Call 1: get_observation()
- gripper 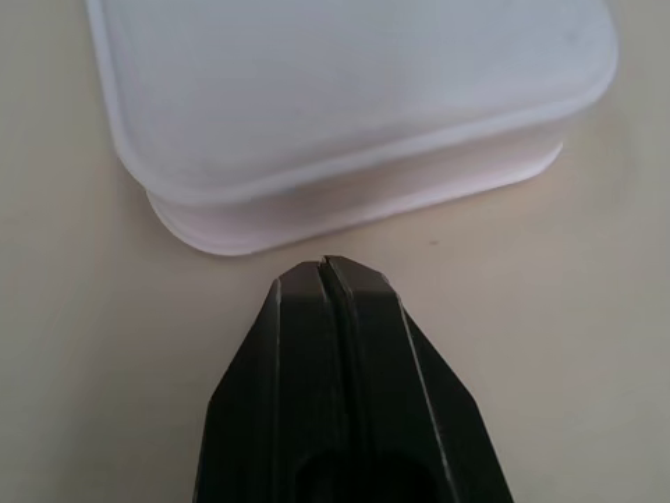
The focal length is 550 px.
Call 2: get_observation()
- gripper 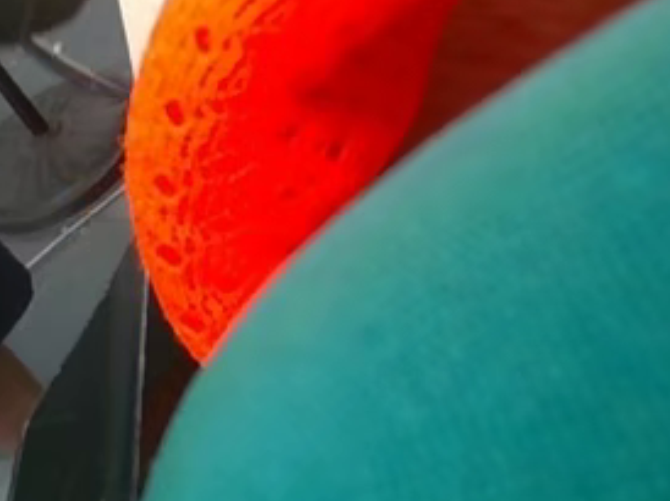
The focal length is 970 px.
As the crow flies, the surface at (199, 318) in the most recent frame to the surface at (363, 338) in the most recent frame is 0.5 in.
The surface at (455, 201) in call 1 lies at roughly 4.5 in from the camera.
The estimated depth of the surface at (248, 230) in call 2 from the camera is 2.5 in.
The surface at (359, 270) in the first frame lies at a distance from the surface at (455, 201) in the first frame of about 1.7 in.
